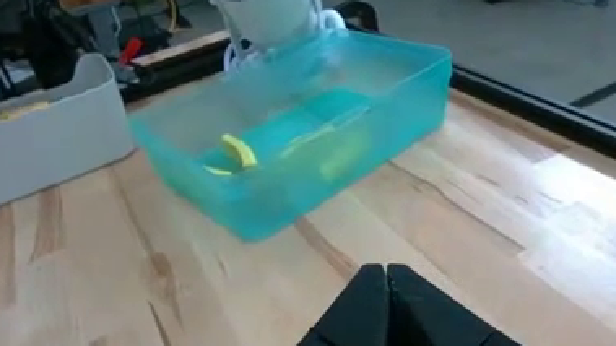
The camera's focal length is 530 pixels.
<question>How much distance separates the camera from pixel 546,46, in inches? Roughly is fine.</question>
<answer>105</answer>
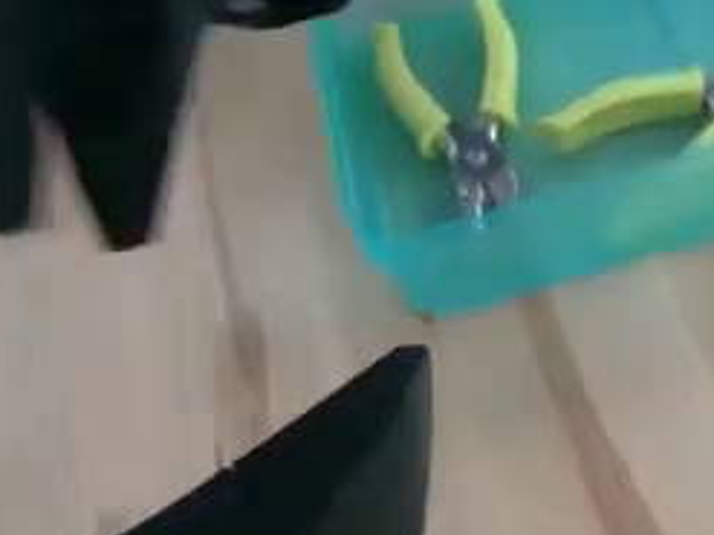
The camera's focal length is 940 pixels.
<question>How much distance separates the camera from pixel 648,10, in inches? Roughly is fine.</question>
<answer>16</answer>
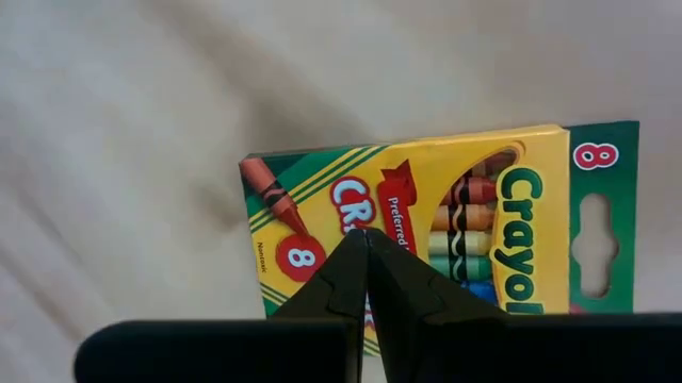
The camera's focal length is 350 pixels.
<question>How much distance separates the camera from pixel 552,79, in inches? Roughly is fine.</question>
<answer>3</answer>
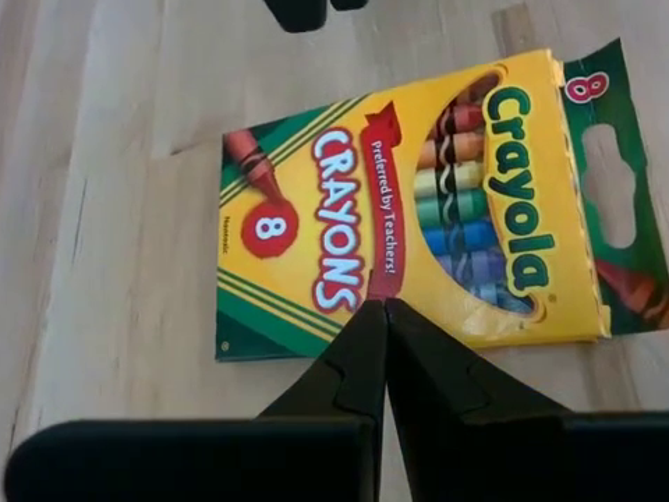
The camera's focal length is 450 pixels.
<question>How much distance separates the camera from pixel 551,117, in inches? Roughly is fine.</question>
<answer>4</answer>
